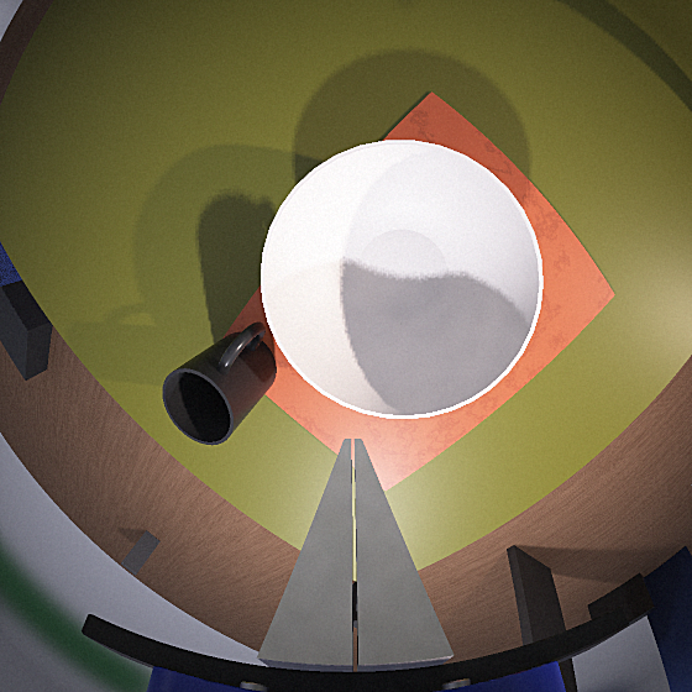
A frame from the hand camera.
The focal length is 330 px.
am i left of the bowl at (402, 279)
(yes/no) Yes
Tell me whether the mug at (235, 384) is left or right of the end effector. left
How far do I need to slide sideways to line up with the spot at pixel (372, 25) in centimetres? right by 2.0
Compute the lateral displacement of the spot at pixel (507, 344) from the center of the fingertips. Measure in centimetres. right by 11.3
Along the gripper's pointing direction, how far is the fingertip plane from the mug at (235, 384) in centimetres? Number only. 12.1
